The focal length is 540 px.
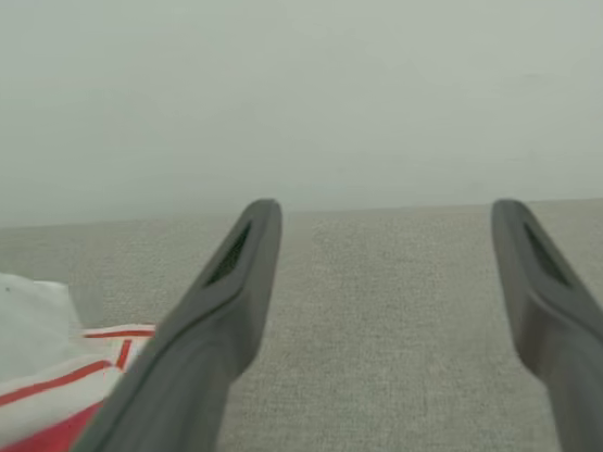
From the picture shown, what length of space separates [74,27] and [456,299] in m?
0.538

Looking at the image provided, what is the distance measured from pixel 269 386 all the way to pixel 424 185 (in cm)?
40.6

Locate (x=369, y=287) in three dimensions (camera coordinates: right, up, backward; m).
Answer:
(0.047, -0.041, -0.362)

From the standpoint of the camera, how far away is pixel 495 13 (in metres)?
0.531

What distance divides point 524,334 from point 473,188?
22.77 inches

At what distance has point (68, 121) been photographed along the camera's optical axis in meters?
0.686

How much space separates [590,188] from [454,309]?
1.268 ft

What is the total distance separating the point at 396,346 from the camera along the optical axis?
1.012 feet

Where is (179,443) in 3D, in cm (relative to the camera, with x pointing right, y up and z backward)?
(-1.5, -2.8, -7.2)

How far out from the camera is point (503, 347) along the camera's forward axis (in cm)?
29.4

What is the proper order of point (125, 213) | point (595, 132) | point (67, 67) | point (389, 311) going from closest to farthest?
1. point (389, 311)
2. point (595, 132)
3. point (67, 67)
4. point (125, 213)

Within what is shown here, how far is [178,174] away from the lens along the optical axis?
2.275 ft

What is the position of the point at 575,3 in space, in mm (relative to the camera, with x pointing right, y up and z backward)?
(290, 236, -510)

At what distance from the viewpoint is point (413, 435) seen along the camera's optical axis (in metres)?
0.256

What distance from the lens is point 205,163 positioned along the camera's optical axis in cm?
67.9

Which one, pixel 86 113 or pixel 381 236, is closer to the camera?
pixel 381 236

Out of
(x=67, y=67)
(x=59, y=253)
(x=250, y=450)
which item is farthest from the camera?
(x=67, y=67)

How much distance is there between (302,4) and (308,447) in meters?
0.462

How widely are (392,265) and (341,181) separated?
0.942ft

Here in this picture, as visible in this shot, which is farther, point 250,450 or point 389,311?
point 389,311

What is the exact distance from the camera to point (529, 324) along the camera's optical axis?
0.082 meters

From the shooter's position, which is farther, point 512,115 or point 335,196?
point 335,196

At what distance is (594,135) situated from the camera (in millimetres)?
572
